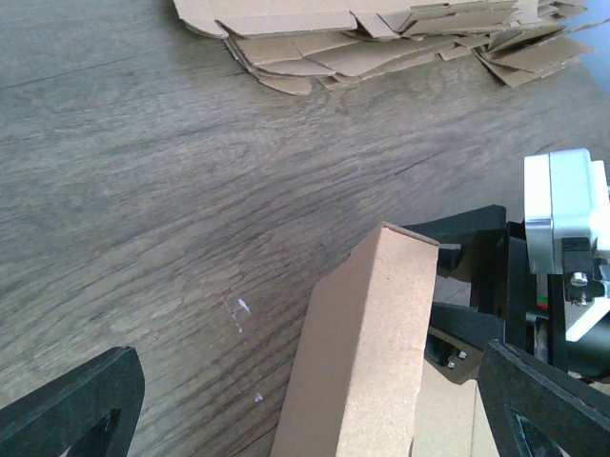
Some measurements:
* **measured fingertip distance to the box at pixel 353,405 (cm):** 6
